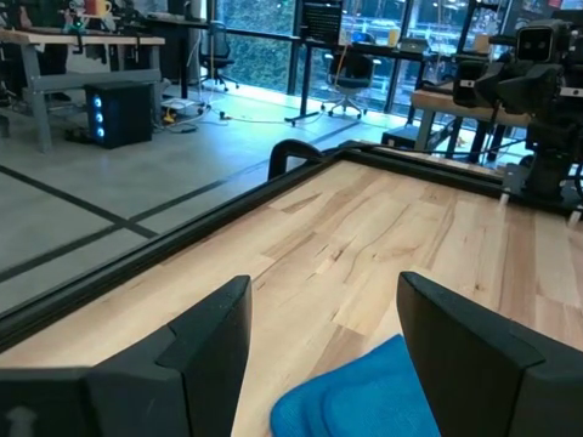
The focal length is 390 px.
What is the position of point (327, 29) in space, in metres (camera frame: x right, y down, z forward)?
(0.383, -2.023, 4.228)

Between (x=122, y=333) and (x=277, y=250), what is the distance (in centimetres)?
20.0

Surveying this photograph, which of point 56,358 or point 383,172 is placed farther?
point 383,172

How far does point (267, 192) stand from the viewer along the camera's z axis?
1.970ft

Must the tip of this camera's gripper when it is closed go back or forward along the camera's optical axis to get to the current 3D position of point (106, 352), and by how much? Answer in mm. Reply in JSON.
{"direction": "forward", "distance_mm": 193}

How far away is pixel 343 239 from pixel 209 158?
2.961 meters

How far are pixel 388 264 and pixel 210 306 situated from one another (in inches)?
16.06

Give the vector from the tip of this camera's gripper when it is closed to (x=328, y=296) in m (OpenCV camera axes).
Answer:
(0.029, 0.059, 0.289)

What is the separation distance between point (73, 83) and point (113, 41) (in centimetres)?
48.0

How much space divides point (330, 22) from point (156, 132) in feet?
7.116

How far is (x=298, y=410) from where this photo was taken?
0.267m

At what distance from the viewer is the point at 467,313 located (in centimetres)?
7.9

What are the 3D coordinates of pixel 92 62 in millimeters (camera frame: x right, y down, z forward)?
(-1758, -1381, 3451)

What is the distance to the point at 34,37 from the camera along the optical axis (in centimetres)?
271.0

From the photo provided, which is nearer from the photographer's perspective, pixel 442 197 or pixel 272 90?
pixel 442 197

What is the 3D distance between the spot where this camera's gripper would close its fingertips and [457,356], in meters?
0.041

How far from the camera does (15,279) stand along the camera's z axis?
168.0cm

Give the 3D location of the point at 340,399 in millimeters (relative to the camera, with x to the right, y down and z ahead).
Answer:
(34, 127, 273)

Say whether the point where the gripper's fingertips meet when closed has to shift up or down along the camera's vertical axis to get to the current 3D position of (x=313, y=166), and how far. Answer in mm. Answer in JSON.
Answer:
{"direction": "up", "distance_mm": 114}

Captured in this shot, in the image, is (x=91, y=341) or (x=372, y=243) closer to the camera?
(x=91, y=341)

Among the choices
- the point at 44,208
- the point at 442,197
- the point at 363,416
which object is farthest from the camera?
the point at 44,208

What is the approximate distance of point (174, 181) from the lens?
111.05 inches

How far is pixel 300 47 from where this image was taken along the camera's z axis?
4873 mm

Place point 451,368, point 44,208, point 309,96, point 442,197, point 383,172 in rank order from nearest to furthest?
point 451,368, point 442,197, point 383,172, point 44,208, point 309,96

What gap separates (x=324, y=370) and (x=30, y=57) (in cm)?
338.3

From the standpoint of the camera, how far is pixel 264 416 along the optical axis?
0.269 meters

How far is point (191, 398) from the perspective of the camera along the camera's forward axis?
0.196 feet
